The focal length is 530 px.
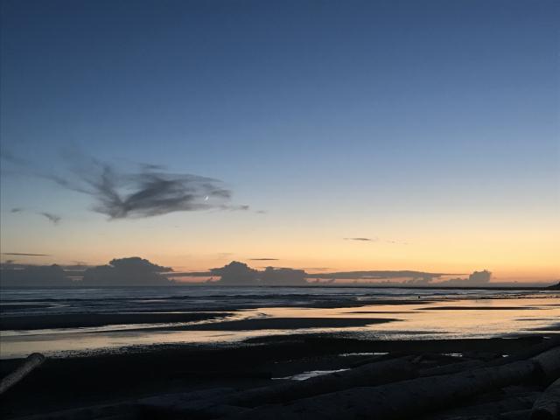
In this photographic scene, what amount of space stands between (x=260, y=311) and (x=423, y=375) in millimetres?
29038

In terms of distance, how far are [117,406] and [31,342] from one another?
13217mm

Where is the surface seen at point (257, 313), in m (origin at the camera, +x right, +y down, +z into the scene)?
(-1.49, 6.93, 35.28)

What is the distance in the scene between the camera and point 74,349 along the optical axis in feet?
53.0

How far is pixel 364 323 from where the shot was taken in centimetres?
2672

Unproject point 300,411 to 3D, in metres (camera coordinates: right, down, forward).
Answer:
(0.21, 2.10, 5.49)

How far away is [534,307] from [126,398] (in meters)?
41.1

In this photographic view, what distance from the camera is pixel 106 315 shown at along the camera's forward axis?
1265 inches

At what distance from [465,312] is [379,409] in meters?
31.9

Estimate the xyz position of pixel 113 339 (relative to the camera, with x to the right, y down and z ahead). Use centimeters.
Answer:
(-594, 463, 1880)

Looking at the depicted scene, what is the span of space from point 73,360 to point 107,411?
8168 millimetres

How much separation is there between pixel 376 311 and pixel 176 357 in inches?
1043

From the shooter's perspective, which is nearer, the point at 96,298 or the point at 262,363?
the point at 262,363

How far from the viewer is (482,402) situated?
7.50 m

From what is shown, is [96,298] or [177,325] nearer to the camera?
[177,325]

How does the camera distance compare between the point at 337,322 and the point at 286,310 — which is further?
the point at 286,310

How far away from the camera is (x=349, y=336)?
1991 centimetres

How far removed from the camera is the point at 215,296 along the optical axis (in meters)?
79.6

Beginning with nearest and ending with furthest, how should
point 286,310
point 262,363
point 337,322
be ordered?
point 262,363 → point 337,322 → point 286,310

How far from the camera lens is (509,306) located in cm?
4453

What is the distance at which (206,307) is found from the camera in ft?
143

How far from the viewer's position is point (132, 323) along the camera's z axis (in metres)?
26.4

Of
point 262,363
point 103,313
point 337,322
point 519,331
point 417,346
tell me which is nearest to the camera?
point 262,363
